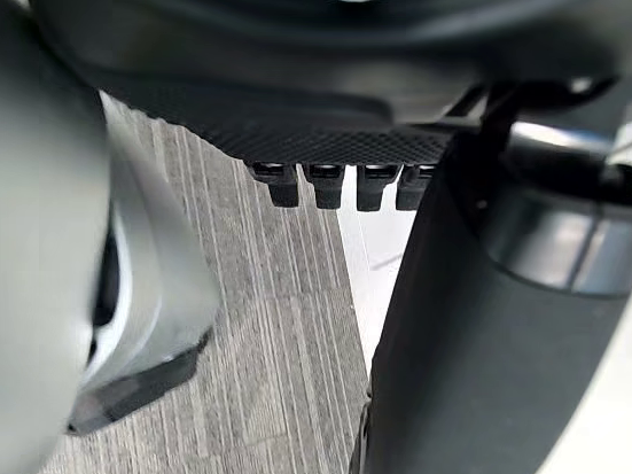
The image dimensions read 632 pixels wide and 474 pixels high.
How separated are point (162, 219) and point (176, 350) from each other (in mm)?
87

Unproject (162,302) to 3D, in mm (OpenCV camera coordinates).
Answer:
(-51, 22, 118)

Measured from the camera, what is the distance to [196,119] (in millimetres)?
71

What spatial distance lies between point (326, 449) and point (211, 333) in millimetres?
253

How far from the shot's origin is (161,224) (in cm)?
11.7

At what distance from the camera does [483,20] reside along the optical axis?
1.57 inches

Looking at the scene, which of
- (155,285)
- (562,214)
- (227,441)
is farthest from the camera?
(227,441)

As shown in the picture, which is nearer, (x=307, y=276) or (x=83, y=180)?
(x=83, y=180)

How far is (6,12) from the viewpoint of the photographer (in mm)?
62

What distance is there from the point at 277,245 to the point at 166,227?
452mm

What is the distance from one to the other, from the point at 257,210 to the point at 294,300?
0.522ft

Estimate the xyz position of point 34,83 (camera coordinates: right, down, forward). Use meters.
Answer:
(-0.048, -0.026, 0.066)

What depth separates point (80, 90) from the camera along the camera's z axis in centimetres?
7.5

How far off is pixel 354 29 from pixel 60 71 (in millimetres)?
58

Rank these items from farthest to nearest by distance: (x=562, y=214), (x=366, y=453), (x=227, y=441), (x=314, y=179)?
1. (x=227, y=441)
2. (x=314, y=179)
3. (x=366, y=453)
4. (x=562, y=214)

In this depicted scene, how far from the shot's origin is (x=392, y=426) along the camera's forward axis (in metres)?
0.054

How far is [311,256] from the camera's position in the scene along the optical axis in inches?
22.91

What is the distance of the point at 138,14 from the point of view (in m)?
0.047

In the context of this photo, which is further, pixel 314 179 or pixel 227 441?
pixel 227 441

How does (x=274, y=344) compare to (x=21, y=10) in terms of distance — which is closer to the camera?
(x=21, y=10)

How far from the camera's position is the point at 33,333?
2.65 inches

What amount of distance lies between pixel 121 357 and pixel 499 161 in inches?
4.30

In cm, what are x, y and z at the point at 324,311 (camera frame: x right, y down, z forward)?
(1.5, 12.4, 56.2)
